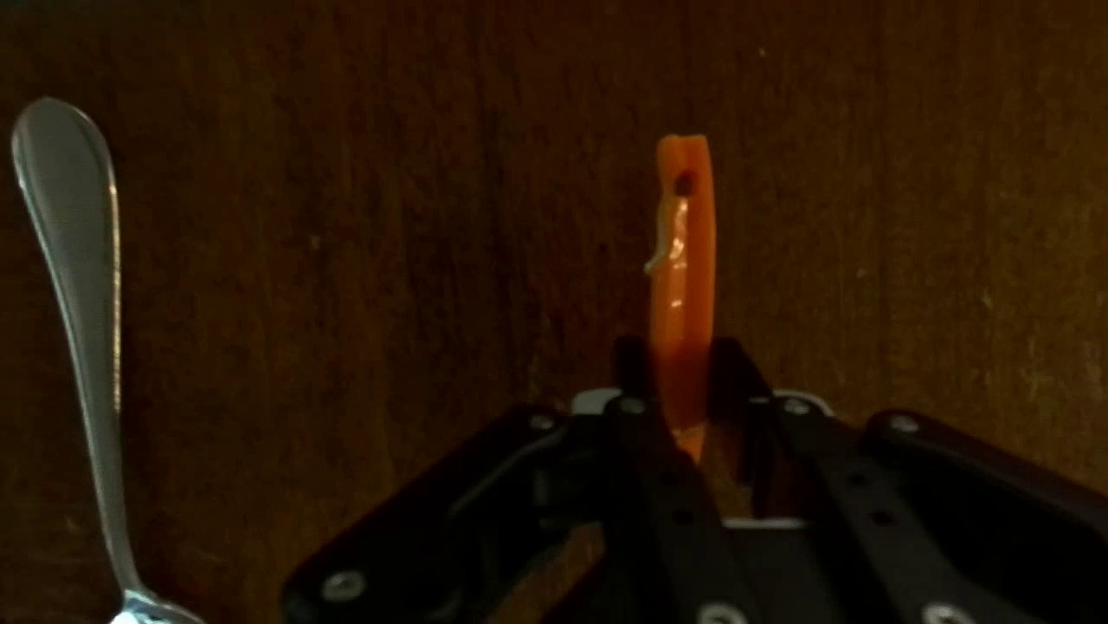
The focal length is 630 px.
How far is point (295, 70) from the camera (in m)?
0.172
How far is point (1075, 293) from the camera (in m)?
0.205
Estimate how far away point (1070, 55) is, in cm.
19.9
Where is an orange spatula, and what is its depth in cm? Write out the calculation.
Location: (681, 277)
Edges: (650, 297), (715, 299)
Apparent size = sqrt((715 - 650)^2 + (299 - 297)^2) = 65 px
Real size ≈ 1.6 cm
Depth = focal length * real size / apparent size = 630 * 1.6 / 65 = 15.5 cm
